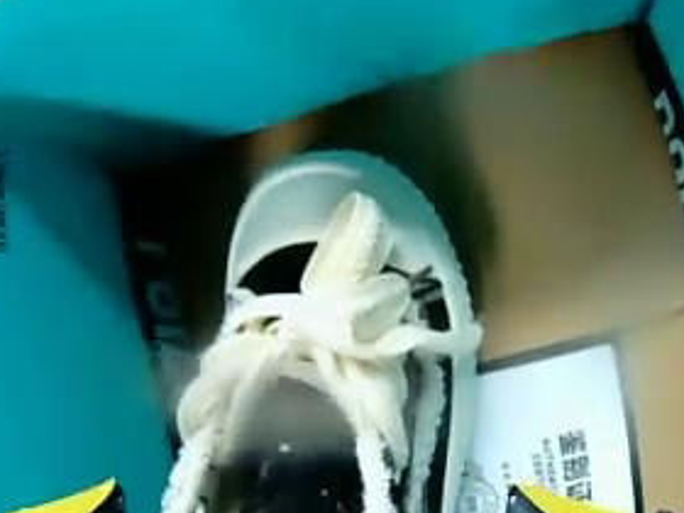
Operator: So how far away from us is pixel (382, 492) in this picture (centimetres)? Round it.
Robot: approximately 13 cm
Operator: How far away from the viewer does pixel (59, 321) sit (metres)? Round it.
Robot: approximately 0.17 m
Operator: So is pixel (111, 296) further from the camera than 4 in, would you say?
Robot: yep
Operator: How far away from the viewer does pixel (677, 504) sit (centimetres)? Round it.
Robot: approximately 18 cm
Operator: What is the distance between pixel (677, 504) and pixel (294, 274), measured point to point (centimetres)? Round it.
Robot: approximately 20 cm
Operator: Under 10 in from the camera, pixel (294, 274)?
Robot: yep
